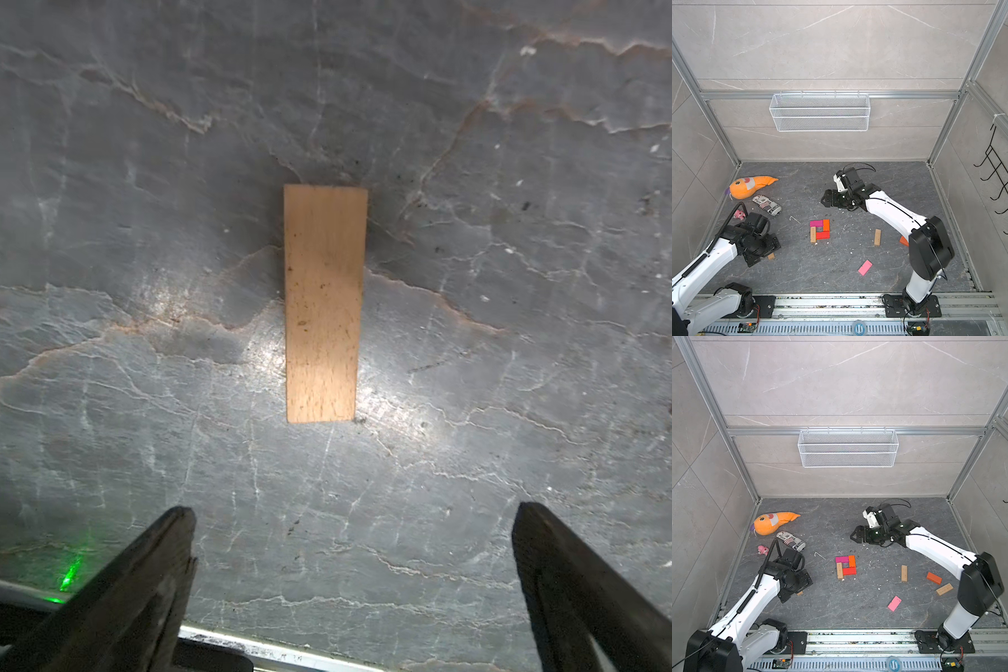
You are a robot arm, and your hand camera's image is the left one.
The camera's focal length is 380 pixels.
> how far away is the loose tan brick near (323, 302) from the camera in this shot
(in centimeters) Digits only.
12.0
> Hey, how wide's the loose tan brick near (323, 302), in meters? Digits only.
0.025
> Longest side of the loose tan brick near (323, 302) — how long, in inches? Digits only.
2.9
